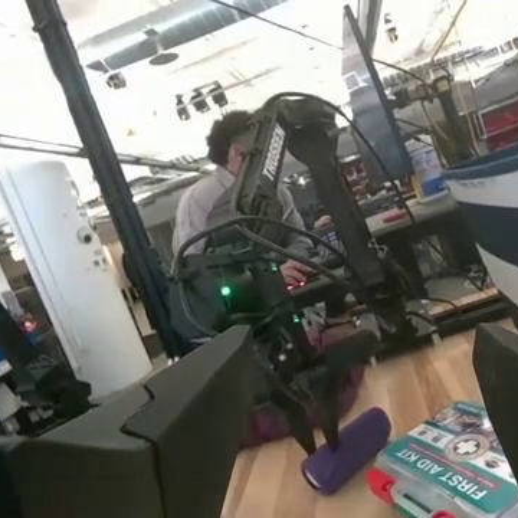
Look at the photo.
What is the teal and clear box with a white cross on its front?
A first aid kit
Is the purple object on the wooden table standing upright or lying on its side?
It is lying on its side.
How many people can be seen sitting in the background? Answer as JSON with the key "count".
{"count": 1}
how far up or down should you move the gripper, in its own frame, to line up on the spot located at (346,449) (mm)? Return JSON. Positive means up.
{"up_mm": -292}
